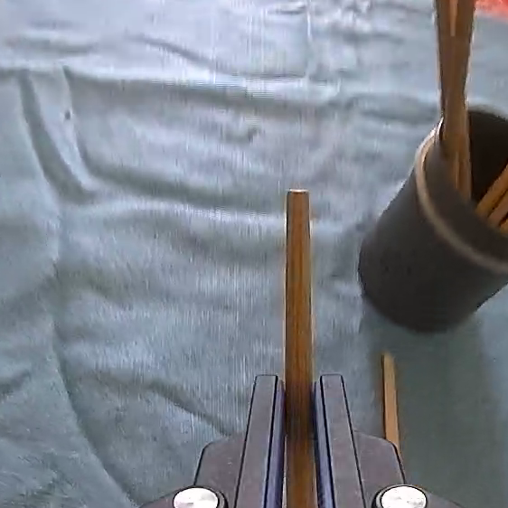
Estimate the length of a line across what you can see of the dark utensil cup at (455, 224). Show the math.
Real size ≈ 6.9 cm
Edges: (413, 169), (503, 286)
Size in the image = √((503 - 413)² + (286 - 169)²) = 148 px
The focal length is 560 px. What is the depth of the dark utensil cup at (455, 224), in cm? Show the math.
Distance = focal length · real size / size in the image = 560 · 6.9 / 148 = 26.1 cm
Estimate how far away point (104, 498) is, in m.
0.208
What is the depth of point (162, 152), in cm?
31.8
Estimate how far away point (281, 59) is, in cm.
39.7
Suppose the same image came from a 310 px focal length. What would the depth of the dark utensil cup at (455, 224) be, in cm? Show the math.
Distance = focal length · real size / size in the image = 310 · 6.9 / 148 = 14.5 cm
